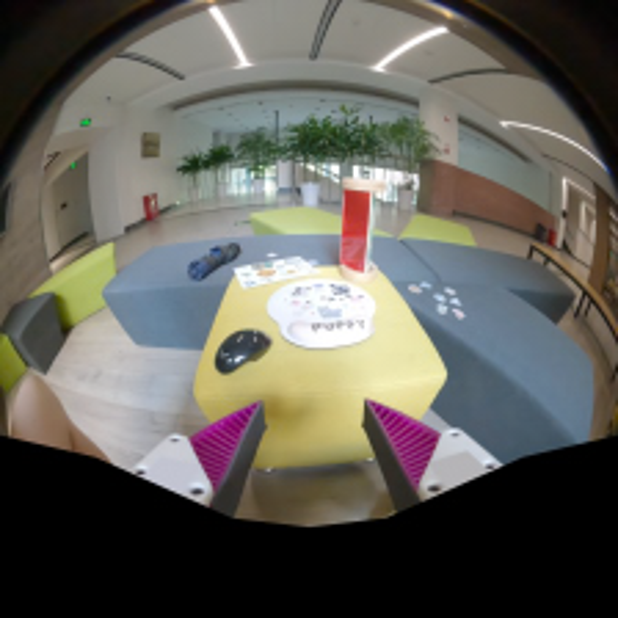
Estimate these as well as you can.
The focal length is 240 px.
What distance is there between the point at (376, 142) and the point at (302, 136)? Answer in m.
I get 1.285 meters.
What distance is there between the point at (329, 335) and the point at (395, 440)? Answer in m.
I get 0.302 meters.
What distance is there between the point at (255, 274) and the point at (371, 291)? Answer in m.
I get 0.303 meters.
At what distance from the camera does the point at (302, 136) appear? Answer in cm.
Approximately 315.4 centimeters.
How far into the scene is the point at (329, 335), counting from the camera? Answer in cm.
Close to 40.0 centimeters.
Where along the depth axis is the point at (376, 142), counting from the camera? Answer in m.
It's 3.303 meters away.
